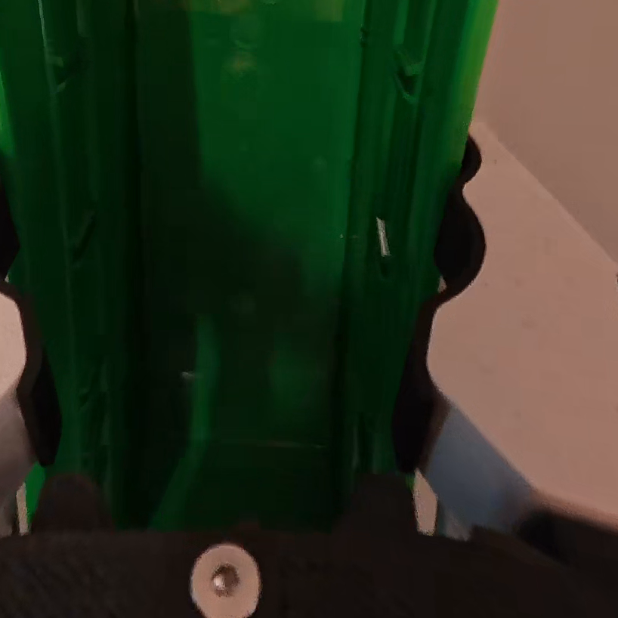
Estimate depth: pixel (544, 461). Reply in plain English.
=> 0.072 m.
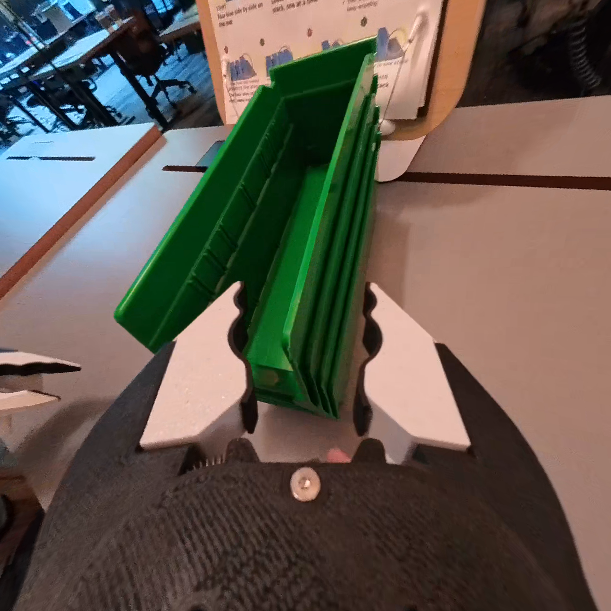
Estimate depth: pixel (540, 181). Reply in plain English.
=> 0.307 m.
